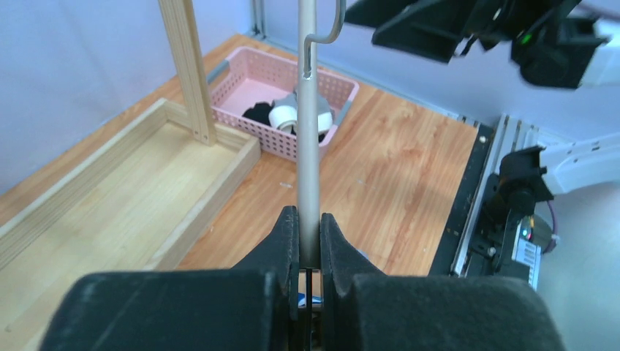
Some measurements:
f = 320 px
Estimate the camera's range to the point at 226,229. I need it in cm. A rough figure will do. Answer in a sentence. In camera coordinates, the point at 226,229 has a depth of 54 centimetres.
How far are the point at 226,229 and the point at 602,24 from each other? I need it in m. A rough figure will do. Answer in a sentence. The Euclidean distance from the point at 226,229 to the point at 602,24 measures 0.56 metres.
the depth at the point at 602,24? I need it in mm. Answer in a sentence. The point at 602,24 appears at a camera distance of 335 millimetres.
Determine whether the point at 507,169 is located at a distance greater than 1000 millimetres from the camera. Nope.
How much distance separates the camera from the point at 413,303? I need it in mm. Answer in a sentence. In camera coordinates, the point at 413,303 has a depth of 32 millimetres.
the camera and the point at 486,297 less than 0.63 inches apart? Nope.
